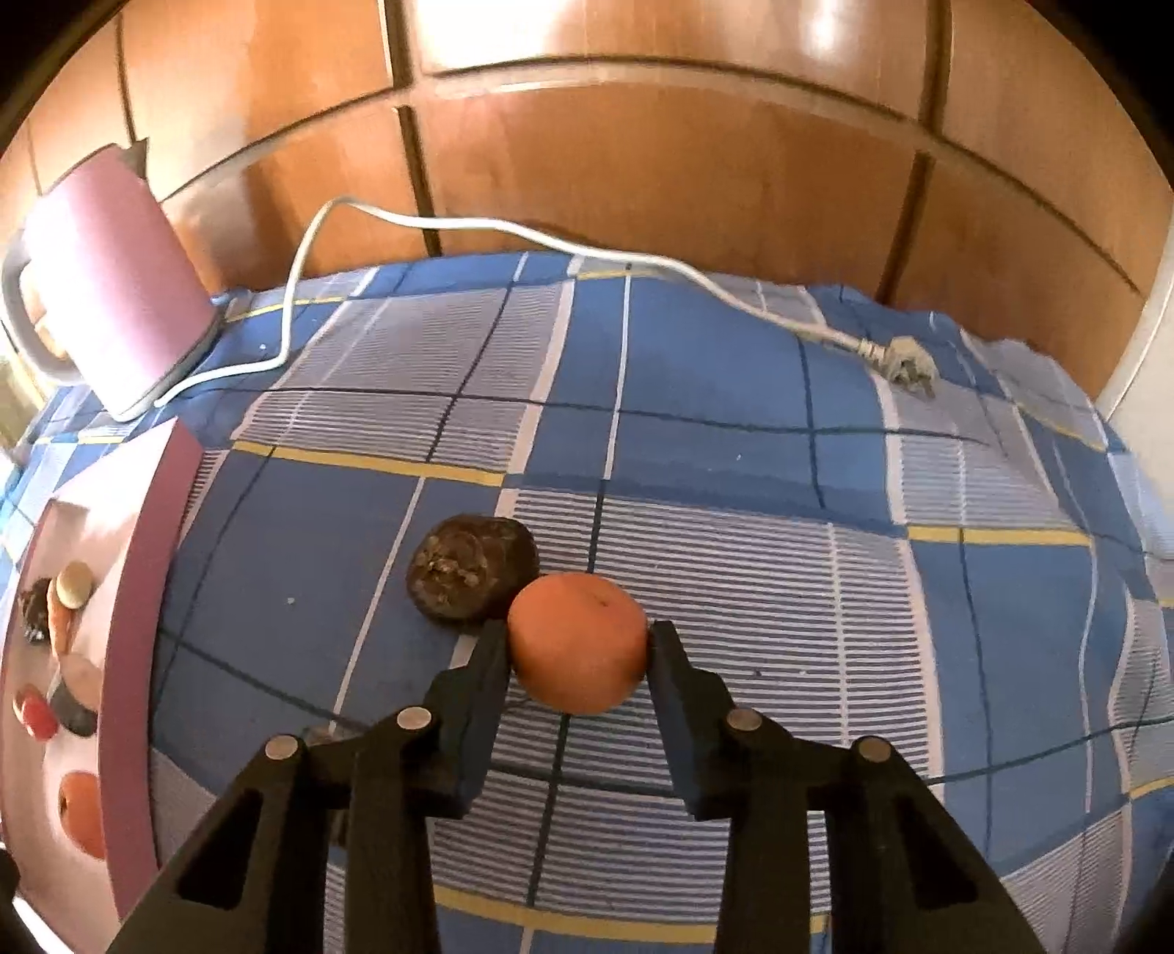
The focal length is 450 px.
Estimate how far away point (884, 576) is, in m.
0.15
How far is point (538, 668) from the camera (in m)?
0.11
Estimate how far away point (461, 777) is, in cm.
6.6
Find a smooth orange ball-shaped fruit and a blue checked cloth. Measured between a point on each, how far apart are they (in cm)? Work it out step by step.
Smooth orange ball-shaped fruit: at (577, 630), depth ≈ 11.1 cm
Blue checked cloth: at (952, 574), depth ≈ 14.9 cm
Offset across the image ≈ 16.7 cm
Depth offset = 14.9 - 11.1 = 3.8 cm
Distance = √(offset across the image² + depth offset²) = √(16.7² + 3.8²) = 17.1 cm
